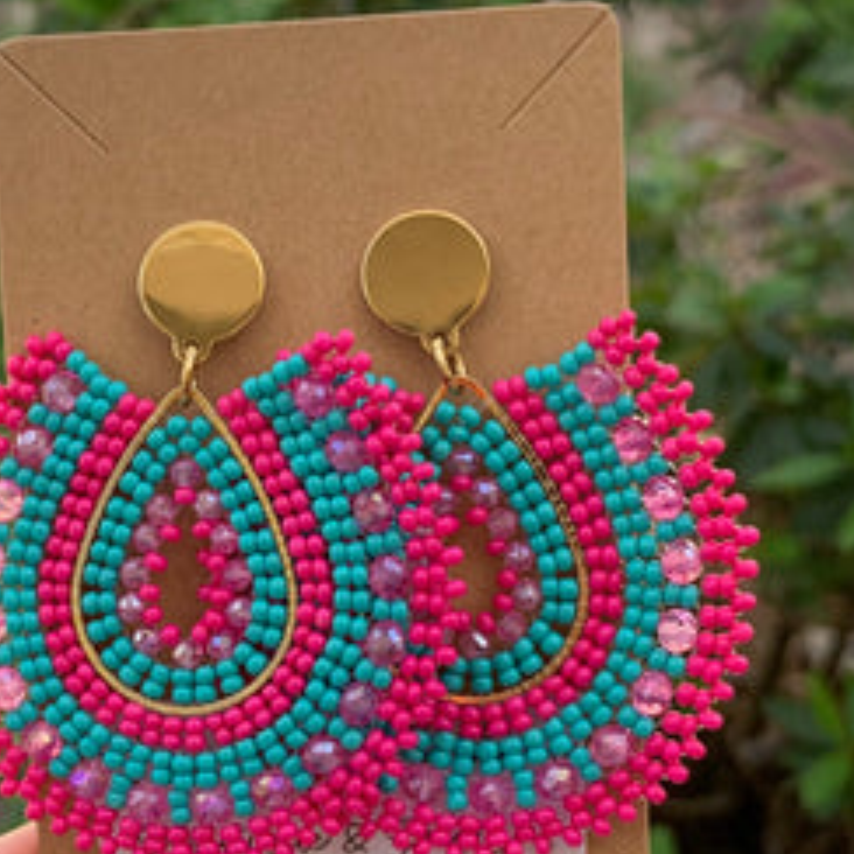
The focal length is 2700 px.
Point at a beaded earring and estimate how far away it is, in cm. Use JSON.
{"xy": [558, 572], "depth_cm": 26.4}
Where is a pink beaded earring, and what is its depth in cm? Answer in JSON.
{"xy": [190, 586], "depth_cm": 26.8}
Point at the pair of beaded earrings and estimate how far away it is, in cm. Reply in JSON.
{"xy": [337, 579], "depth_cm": 26.0}
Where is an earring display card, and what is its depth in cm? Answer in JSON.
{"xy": [313, 229], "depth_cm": 26.5}
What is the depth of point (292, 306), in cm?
26.7
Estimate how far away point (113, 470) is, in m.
0.27
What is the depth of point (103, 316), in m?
0.27
